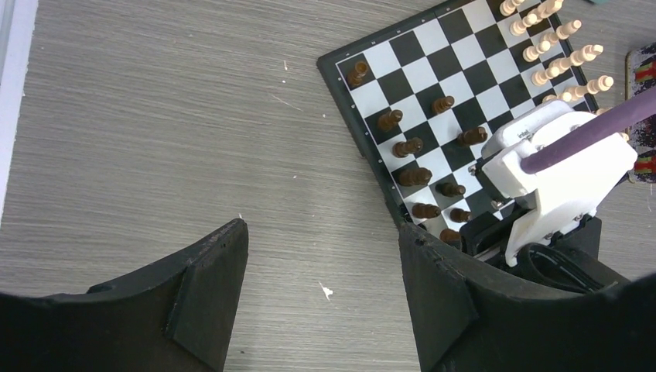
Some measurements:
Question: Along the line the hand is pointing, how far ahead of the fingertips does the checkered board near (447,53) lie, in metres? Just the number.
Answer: 0.266

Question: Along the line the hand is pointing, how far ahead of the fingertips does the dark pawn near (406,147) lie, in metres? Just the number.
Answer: 0.156

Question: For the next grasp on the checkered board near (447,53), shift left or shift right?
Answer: right

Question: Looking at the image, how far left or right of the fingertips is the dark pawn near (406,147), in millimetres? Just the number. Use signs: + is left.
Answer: -79

